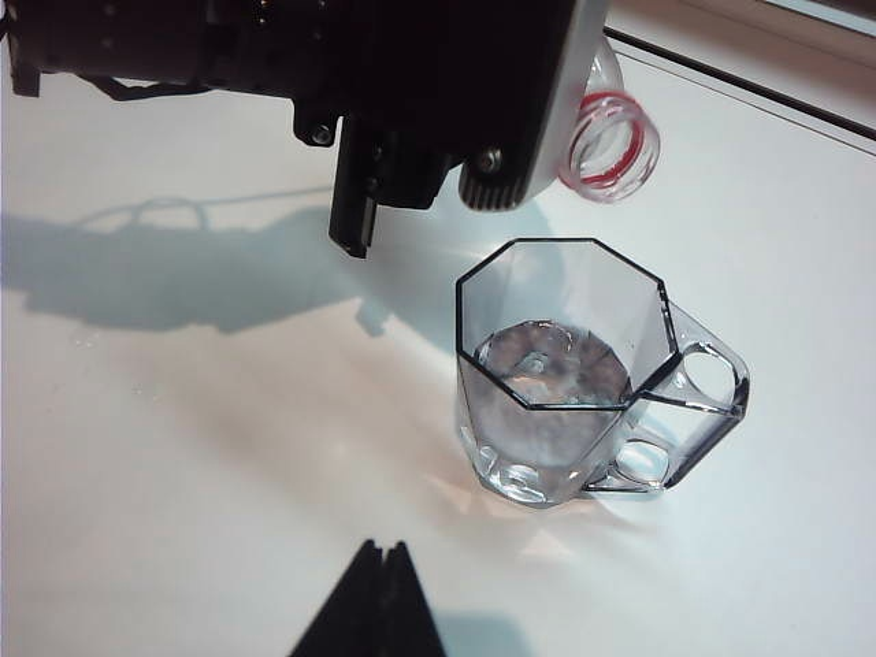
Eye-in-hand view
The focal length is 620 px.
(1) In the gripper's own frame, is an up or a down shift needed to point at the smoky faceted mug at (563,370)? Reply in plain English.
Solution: To aim directly at the smoky faceted mug at (563,370), the end effector must shift, in its own frame, down.
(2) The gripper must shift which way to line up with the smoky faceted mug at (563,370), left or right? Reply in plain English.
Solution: To reach the smoky faceted mug at (563,370), the hand has to go right.
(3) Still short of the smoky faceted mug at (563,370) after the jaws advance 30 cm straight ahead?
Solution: No.
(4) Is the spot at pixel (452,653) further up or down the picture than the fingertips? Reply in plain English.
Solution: In the picture, the spot at pixel (452,653) appears further down.
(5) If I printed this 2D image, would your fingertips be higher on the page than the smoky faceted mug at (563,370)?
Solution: No.
